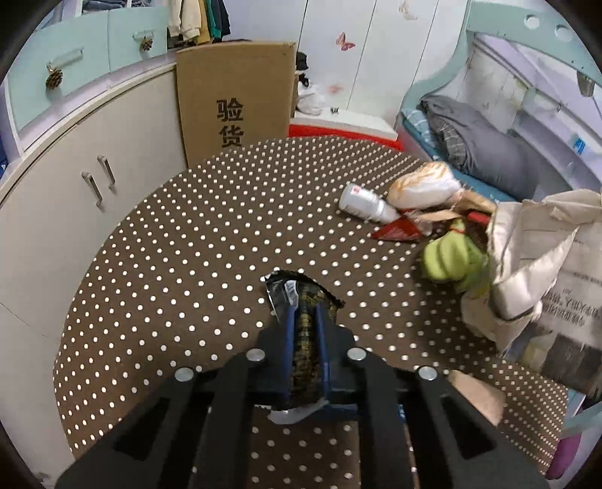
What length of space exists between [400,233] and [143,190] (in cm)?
77.3

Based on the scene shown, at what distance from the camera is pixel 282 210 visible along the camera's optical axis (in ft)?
0.652

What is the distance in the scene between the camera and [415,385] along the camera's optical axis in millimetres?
61

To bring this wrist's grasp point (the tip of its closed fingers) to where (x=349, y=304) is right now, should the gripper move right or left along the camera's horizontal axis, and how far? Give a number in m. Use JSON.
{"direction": "right", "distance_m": 0.032}

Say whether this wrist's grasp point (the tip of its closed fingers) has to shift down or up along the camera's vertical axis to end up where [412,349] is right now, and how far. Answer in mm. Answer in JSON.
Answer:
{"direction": "down", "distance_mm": 33}

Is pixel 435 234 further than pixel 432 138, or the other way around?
pixel 432 138

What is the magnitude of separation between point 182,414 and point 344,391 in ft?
0.162

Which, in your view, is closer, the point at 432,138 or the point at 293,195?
the point at 293,195

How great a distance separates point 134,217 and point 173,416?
19.7 cm

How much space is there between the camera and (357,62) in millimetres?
1081

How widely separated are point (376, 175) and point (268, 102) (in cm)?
70.1

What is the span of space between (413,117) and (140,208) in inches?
64.90

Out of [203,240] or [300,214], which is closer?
[203,240]

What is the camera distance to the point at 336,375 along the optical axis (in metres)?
0.069

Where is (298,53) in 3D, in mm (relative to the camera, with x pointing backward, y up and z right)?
(-960, 1126, -24)

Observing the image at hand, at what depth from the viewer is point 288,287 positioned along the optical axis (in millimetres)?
132

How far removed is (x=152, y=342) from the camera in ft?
0.384

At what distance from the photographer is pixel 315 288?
0.432 ft

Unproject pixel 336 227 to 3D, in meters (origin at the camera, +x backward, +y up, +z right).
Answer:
(-0.195, 0.021, 0.029)

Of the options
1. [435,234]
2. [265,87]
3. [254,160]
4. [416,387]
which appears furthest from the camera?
[265,87]

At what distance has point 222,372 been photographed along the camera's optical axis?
65 mm

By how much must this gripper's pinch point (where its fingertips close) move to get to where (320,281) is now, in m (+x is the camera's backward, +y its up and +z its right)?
(-0.029, 0.014, 0.012)

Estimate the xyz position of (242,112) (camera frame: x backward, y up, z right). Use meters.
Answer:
(-0.747, 0.532, -0.232)

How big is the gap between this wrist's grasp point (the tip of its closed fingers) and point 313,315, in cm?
2.2

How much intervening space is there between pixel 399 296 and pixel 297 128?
1229 millimetres

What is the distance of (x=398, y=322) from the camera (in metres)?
0.148

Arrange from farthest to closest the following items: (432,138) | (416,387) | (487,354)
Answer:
(432,138) > (487,354) > (416,387)
